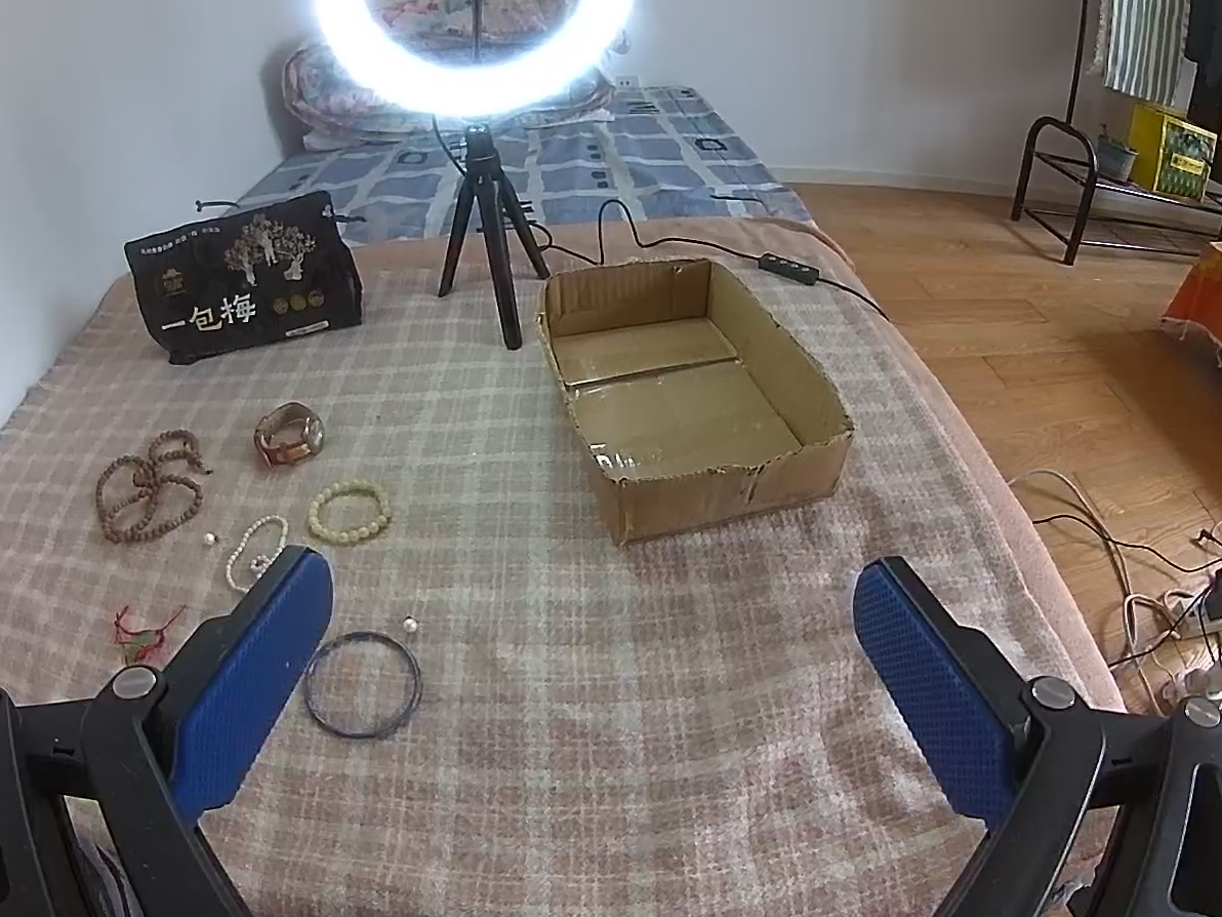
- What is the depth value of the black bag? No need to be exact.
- About 22 inches.
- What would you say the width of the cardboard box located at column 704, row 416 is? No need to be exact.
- About 7 inches.
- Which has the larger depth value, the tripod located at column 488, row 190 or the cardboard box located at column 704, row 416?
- The tripod.
